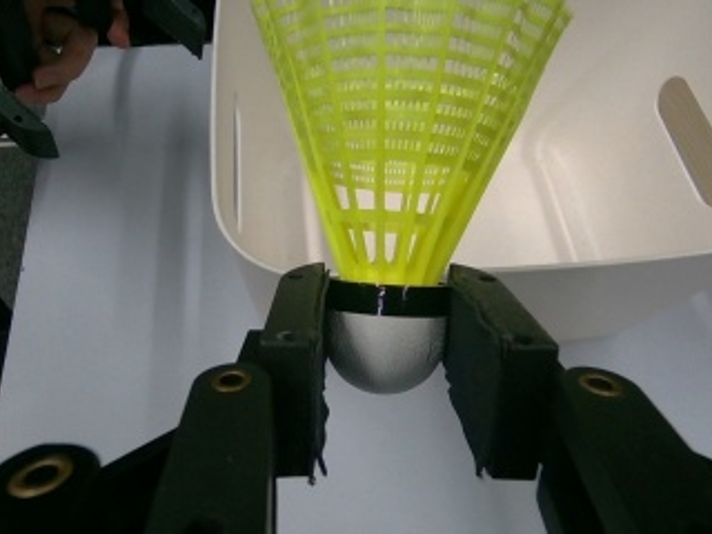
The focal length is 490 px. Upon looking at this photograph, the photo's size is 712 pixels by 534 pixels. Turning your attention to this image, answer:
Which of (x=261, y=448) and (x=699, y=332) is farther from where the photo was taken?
(x=699, y=332)

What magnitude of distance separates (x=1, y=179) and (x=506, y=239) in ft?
3.932

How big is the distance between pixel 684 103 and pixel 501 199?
172mm

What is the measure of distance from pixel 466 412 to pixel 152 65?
0.413 metres

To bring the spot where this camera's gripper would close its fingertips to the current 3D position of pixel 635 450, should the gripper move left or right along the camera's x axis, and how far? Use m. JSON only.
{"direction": "right", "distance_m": 0.027}

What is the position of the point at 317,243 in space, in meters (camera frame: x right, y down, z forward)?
(-0.027, -0.016, 0.335)

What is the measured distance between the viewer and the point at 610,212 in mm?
337

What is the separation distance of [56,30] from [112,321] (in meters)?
0.183

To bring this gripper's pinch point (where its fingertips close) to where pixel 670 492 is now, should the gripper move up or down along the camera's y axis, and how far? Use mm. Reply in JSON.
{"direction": "down", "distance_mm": 17}

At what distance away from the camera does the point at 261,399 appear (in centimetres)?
6.4

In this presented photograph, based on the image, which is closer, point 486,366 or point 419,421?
point 486,366

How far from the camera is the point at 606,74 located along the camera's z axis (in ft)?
1.076

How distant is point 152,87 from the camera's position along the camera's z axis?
0.387 metres

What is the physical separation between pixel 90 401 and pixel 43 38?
0.735 feet

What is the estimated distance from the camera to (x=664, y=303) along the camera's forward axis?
262 mm

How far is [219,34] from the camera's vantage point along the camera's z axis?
215mm

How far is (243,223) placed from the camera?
0.249 meters

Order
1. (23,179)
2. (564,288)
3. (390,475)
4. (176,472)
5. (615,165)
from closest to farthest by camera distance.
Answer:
1. (176,472)
2. (564,288)
3. (390,475)
4. (615,165)
5. (23,179)

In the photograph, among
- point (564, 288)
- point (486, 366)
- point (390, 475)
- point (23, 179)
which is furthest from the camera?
point (23, 179)

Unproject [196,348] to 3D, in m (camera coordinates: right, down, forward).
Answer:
(-0.101, 0.051, 0.303)

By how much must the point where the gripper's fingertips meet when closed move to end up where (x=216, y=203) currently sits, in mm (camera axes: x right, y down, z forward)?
(-56, -30, 63)

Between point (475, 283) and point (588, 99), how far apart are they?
1.023 ft

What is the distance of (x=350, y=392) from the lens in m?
0.300

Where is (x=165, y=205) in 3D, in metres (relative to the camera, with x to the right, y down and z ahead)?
(-0.138, -0.044, 0.344)

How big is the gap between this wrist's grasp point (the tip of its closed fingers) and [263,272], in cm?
7.0

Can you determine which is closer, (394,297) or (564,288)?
(394,297)

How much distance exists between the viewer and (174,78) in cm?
39.3
